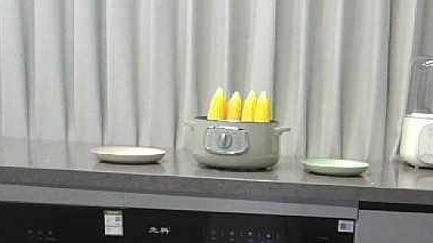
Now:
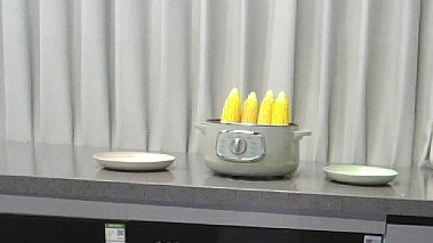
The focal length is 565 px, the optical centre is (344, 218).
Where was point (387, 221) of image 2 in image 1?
[359, 207]
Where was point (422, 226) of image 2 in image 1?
[390, 211]
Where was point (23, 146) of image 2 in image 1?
[19, 142]
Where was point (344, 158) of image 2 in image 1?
[321, 152]
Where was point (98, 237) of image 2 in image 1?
[98, 223]
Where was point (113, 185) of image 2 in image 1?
[111, 175]
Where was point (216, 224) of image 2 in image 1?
[205, 210]
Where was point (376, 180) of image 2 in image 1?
[349, 172]
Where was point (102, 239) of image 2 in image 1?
[101, 224]
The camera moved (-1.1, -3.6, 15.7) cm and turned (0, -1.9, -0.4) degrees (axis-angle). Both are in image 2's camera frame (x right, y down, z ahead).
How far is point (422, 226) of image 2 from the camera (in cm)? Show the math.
Same point in image 1: (390, 211)
Lens distortion: small
With the camera's turn undone = (390, 211) rotated by (0, 1.9, 0.4) degrees = (409, 211)
Parallax in y = 211 - 226 = -15 px
Pixels from centre = 211 - 218 = -7 px
Depth = (focal length · move down - pixels from centre · move ahead) / parallax = (565 · (-3.6) - (-7) · 15.7) / (-15) = (-2034 - (-109.9)) / (-15) = -1924.1 / (-15) = 128.3 cm
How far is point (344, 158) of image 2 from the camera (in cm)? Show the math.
Same point in image 1: (321, 152)
Lens distortion: small
With the camera's turn undone = (321, 152) rotated by (0, 1.9, 0.4) degrees = (340, 152)
Parallax in y = 152 - 158 = -6 px, too small to triangulate
Depth ≈ 190.9 cm
